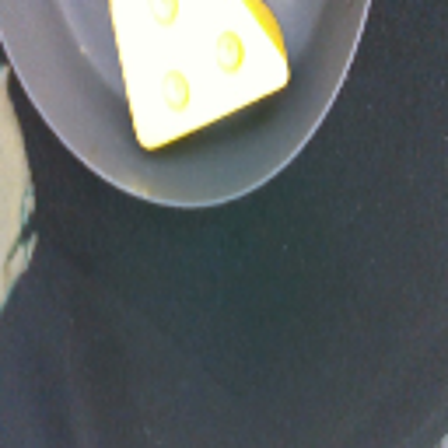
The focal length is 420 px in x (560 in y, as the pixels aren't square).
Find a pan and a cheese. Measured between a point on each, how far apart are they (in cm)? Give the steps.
Pan: pixel (218, 166), depth ≈ 15.3 cm
Cheese: pixel (194, 71), depth ≈ 14.2 cm
Difference across the image ≈ 2.4 cm
Depth difference = 15.3 - 14.2 = 1.1 cm
Straight-line distance = sqrt(difference across the image^2 + depth difference^2) = sqrt(2.4^2 + 1.1^2) = 2.6 cm
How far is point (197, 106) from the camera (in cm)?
14.6
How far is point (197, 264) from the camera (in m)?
0.190
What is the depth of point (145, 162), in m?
0.155
